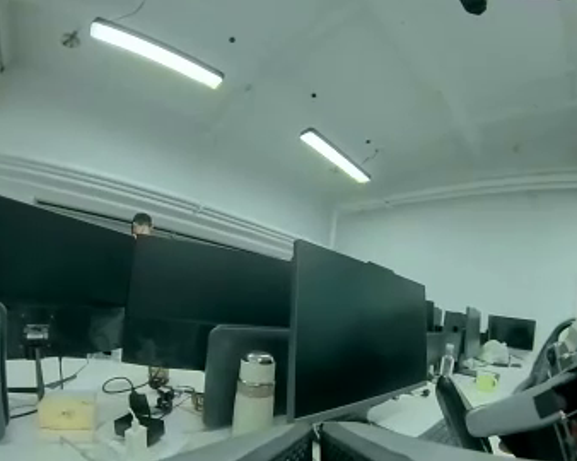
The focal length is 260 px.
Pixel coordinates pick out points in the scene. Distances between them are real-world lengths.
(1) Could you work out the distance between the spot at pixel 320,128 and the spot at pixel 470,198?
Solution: 2.34 metres
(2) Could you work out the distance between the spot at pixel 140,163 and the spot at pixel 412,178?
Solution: 3.86 metres
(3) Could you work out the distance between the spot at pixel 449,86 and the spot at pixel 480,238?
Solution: 1.96 metres
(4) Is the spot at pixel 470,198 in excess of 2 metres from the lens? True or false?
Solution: true
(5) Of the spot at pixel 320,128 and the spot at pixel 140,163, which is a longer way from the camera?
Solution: the spot at pixel 320,128
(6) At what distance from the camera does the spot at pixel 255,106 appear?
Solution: 3.30 metres
